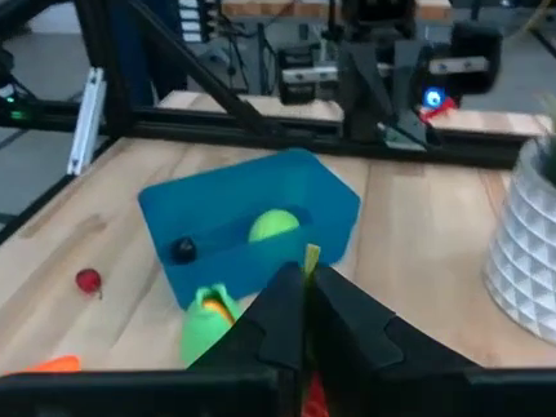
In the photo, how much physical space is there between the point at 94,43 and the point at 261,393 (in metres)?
0.619

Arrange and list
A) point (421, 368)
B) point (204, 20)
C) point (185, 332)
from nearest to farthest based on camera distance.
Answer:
point (421, 368), point (185, 332), point (204, 20)

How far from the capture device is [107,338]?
344mm

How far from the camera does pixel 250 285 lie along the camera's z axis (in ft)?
1.220

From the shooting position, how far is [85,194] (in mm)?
516

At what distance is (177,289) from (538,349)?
0.291m

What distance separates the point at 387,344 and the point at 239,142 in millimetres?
547

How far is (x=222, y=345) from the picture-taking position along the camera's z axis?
0.210ft

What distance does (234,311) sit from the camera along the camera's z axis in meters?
0.273

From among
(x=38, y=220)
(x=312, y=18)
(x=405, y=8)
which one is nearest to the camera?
(x=405, y=8)

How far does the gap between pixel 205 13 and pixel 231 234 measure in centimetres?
138.1

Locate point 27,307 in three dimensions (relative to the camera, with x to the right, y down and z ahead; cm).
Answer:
(-22.5, 8.9, 37.2)

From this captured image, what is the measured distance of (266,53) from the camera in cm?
158.1

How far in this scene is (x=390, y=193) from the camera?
502 mm

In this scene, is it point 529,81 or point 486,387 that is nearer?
point 486,387

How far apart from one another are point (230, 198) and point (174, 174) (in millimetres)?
133

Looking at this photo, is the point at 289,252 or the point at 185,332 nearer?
the point at 185,332

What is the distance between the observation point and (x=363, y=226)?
1.485 ft

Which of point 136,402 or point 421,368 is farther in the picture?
point 421,368

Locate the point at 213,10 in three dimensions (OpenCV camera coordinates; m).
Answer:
(-0.242, -0.739, 1.561)

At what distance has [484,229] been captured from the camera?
443 millimetres

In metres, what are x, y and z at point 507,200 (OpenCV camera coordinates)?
(0.186, -0.006, 0.339)

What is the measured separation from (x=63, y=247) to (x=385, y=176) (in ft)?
1.251
